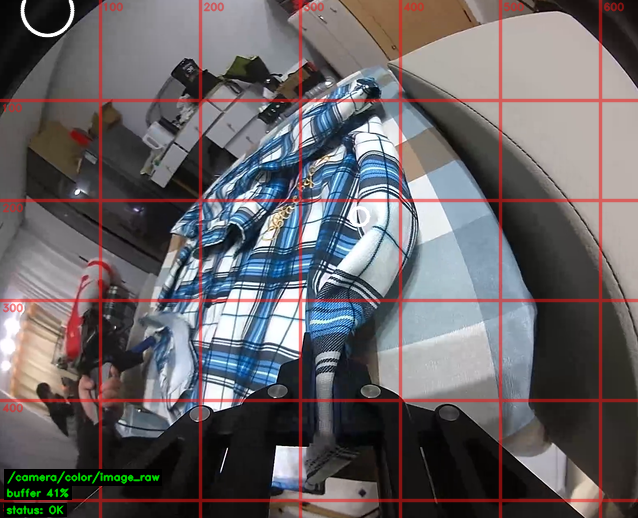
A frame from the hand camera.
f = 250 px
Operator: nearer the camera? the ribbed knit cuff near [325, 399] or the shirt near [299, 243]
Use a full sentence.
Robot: Of the ribbed knit cuff near [325, 399] and the shirt near [299, 243], the lower depth value goes to the ribbed knit cuff.
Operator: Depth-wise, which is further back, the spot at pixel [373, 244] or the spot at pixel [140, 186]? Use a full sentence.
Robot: Between the spot at pixel [373, 244] and the spot at pixel [140, 186], the more distant from the lens is the spot at pixel [140, 186].
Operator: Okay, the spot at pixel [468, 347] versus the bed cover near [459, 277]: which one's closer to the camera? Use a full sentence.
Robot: Between the spot at pixel [468, 347] and the bed cover near [459, 277], the one that comes first in depth is the spot at pixel [468, 347].
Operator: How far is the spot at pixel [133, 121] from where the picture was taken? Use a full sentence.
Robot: Along the camera's viewing axis, the spot at pixel [133, 121] is 1.512 m out.
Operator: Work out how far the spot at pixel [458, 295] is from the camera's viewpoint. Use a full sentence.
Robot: Judging by eye, the spot at pixel [458, 295] is 0.112 m from the camera.
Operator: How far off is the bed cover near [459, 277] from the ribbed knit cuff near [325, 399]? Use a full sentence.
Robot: Going straight from the ribbed knit cuff near [325, 399] to the bed cover near [459, 277] covers 0.087 m.
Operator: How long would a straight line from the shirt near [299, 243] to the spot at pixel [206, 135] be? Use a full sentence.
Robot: The estimated distance from the spot at pixel [206, 135] to the shirt near [299, 243] is 1.538 m.
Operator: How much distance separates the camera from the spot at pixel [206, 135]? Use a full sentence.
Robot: From where the picture was taken, the spot at pixel [206, 135] is about 1.356 m away.
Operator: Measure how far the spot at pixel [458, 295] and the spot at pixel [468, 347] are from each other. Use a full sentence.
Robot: The straight-line distance between the spot at pixel [458, 295] and the spot at pixel [468, 347] is 0.027 m.
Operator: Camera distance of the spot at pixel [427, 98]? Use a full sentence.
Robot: The distance between the lens and the spot at pixel [427, 98] is 0.168 m.
